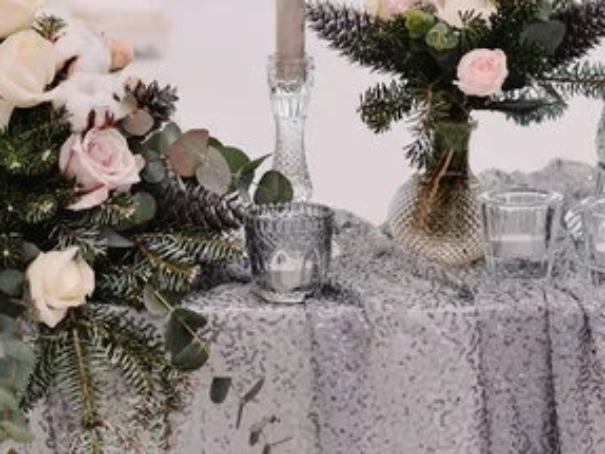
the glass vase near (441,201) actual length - 0.1 m
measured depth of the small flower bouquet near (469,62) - 2.1 m
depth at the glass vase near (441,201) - 2.2 m
